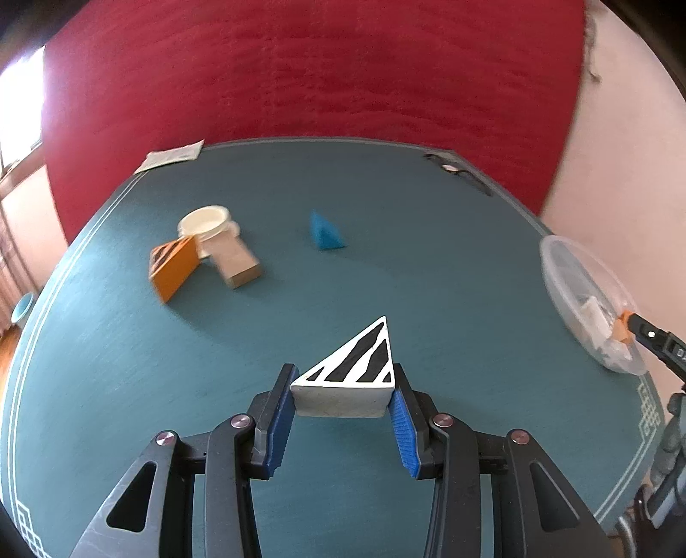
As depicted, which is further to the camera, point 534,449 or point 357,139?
point 357,139

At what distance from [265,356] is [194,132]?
593 mm

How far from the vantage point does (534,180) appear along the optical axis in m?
0.687

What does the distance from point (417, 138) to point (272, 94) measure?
0.371 meters

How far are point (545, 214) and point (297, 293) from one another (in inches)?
42.77

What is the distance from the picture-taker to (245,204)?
289mm

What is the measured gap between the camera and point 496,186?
0.458m

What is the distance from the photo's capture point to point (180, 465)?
0.058m

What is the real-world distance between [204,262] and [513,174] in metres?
0.896

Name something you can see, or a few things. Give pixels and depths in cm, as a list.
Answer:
- wooden block [236, 262]: 19.9 cm
- card [172, 157]: 40.1 cm
- cream cup [206, 221]: 22.6 cm
- teal table [129, 365]: 14.1 cm
- blue block [326, 232]: 23.0 cm
- orange wedge [174, 268]: 18.1 cm

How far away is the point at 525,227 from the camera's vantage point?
0.353 m

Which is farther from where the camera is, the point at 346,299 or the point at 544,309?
the point at 544,309

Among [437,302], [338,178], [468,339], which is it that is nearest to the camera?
[468,339]

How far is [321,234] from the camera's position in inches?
8.99

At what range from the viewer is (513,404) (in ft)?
0.512

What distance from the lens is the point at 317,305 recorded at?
0.653 feet

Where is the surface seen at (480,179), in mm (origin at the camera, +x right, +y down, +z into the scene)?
(289, -263, 470)

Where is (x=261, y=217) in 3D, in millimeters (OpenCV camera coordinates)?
(-92, -93, 272)
